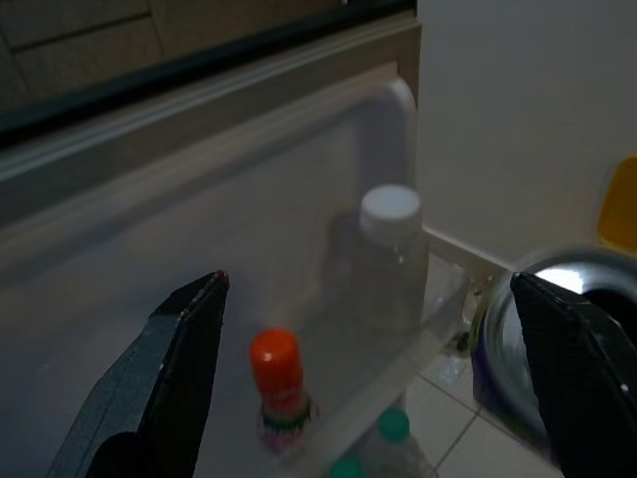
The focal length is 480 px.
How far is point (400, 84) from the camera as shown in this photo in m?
0.308

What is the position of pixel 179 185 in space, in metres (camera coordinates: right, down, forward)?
(-0.068, -0.026, 0.237)

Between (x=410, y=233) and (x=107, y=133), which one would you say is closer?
(x=107, y=133)

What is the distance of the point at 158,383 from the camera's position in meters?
0.072

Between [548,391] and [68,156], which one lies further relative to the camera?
[68,156]

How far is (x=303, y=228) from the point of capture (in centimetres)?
34.5

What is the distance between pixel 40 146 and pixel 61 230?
0.039m

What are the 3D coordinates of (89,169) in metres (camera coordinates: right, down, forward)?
(-0.097, -0.029, 0.204)

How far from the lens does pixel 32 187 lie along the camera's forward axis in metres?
0.195

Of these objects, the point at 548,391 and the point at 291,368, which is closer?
the point at 548,391

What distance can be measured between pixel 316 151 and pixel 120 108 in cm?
14.3

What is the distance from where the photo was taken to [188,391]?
0.270 feet

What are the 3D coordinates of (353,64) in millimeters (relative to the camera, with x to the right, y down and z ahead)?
(21, -104, 282)

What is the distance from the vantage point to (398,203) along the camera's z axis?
289mm

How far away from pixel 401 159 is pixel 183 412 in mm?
283

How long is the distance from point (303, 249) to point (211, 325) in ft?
0.843

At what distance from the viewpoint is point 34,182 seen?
19.4 centimetres

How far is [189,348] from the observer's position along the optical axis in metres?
0.084

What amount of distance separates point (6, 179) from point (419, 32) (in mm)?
251

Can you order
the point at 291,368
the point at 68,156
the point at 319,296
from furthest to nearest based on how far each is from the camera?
the point at 319,296 → the point at 291,368 → the point at 68,156

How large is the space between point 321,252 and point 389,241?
89mm

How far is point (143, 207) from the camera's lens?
237mm

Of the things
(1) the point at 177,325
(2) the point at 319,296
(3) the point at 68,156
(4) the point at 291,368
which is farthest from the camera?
(2) the point at 319,296
